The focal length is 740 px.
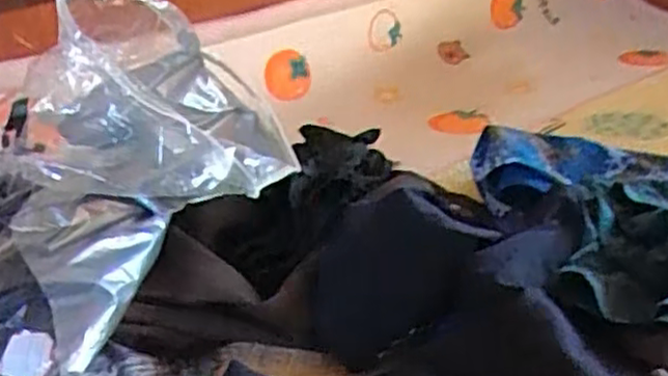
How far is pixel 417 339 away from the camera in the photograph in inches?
30.38

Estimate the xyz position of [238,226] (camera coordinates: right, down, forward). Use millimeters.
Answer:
(-120, 48, 922)

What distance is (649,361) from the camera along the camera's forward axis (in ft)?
2.129

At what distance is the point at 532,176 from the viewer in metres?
0.974

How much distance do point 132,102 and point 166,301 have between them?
0.833 feet

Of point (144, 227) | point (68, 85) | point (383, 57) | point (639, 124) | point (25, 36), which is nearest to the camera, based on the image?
point (68, 85)

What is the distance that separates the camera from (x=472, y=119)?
139.7 centimetres

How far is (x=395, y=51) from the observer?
5.221 ft

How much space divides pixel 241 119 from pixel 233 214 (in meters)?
0.120

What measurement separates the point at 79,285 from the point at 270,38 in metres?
0.716

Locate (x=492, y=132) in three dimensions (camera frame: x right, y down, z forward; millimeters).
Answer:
(222, -78, 1048)

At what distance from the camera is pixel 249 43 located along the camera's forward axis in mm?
1348

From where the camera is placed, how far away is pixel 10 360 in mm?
732

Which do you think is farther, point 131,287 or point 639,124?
point 639,124

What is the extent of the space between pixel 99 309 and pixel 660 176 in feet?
2.552

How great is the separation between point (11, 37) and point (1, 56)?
1.42 inches

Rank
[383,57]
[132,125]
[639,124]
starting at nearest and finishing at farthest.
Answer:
[132,125], [639,124], [383,57]

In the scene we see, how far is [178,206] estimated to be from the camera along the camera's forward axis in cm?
83.3

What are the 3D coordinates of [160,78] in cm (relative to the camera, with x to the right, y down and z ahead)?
(-19.8, -12.5, 83.8)

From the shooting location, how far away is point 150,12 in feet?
2.704

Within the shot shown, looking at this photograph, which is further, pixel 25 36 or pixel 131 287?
pixel 25 36

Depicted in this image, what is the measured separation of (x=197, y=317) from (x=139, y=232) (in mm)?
116
